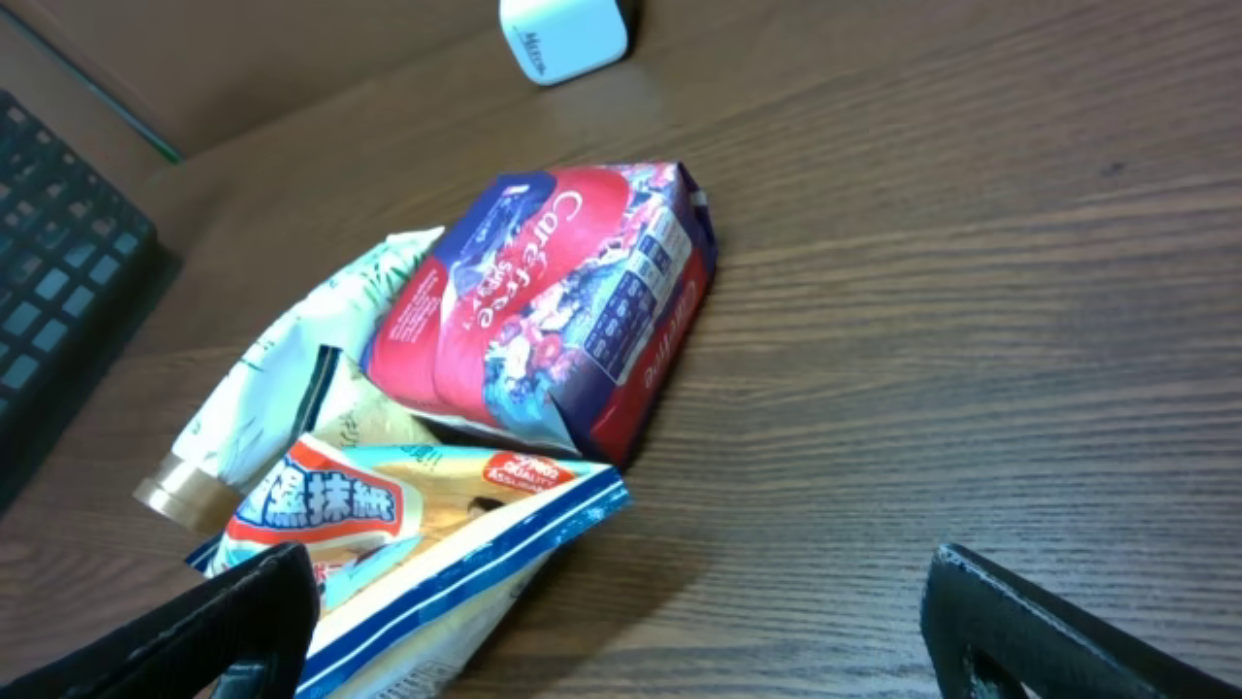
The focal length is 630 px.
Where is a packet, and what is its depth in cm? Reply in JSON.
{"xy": [524, 346], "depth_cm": 23.2}
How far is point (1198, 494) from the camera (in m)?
0.166
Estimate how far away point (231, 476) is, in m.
0.318
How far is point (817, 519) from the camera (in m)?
0.208
